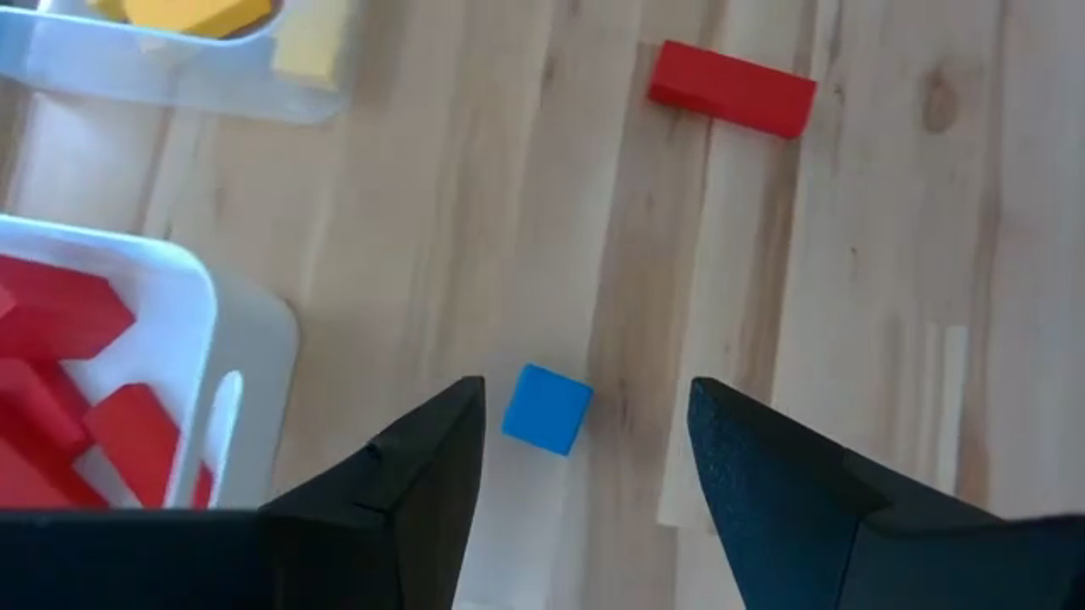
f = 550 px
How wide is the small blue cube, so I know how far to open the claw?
2.9 centimetres
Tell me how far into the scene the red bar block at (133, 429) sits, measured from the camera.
23.9 centimetres
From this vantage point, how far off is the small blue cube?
22.8 centimetres
